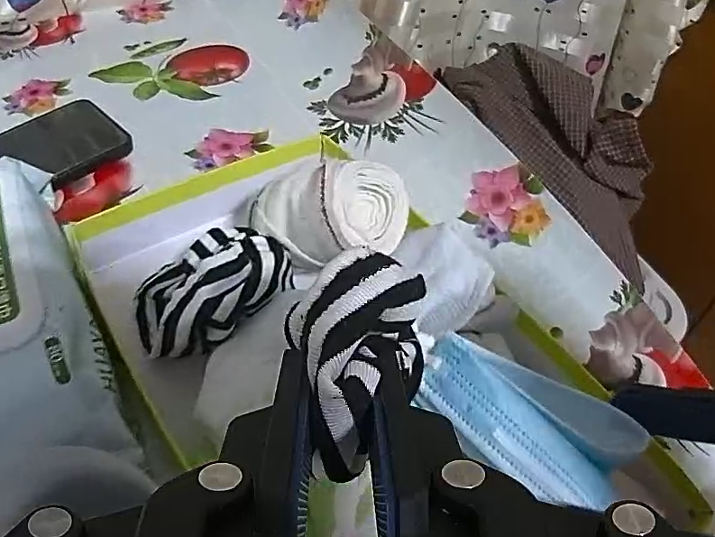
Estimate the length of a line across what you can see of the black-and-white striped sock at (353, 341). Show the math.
Real size ≈ 5.0 cm
Opposite edges: (349, 479), (357, 249)
Apparent size = √((357 − 349)² + (479 − 249)²) = 230 px
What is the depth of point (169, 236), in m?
0.28
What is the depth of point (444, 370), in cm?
17.3
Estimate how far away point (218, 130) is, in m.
0.37
